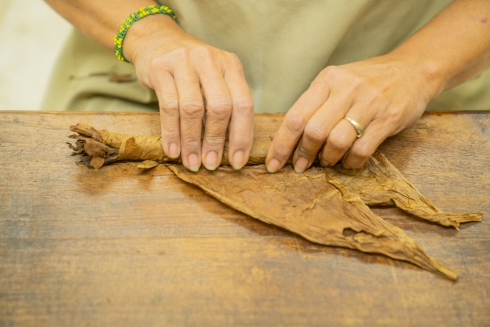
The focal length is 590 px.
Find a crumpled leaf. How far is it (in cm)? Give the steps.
Position in the image: (309, 208)
Opposite edges: (168, 163), (456, 273)
Size in pixels = √((456 − 168)² + (273 − 163)²) = 308 px
Physical size ≈ 25.6 cm
Depth = focal length × physical size / size in pixels = 590 × 25.6 / 308 = 49.0 cm
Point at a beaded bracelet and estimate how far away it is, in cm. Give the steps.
Position in the image: (134, 19)
Opposite edges: (114, 45), (162, 5)
Size in pixels = √((162 − 114)² + (45 − 5)²) = 62 px
Physical size ≈ 6.0 cm
Depth = focal length × physical size / size in pixels = 590 × 6.0 / 62 = 57.1 cm
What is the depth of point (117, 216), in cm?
48.7
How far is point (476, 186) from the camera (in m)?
0.51
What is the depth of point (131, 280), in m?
0.46
